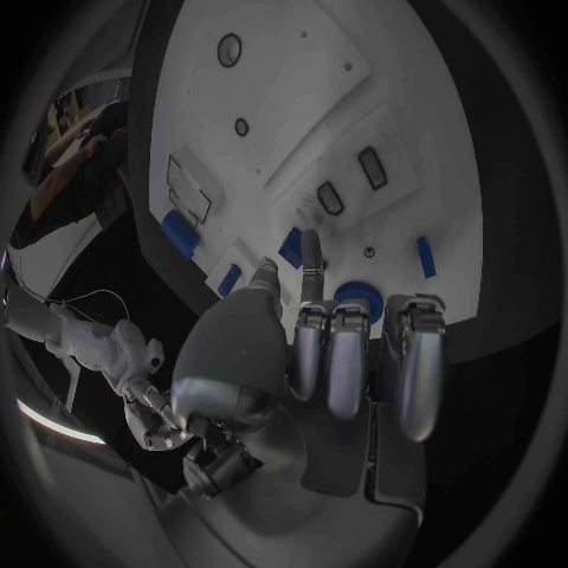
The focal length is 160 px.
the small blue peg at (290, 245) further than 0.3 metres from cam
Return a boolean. False
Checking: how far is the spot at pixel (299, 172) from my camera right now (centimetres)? 11.7 centimetres.
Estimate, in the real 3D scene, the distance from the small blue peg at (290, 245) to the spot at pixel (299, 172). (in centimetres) 4.9 centimetres.
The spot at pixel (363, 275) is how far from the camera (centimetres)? 15.7 centimetres.
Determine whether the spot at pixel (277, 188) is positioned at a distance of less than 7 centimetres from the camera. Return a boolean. False
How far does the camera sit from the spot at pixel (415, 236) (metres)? 0.106 metres.
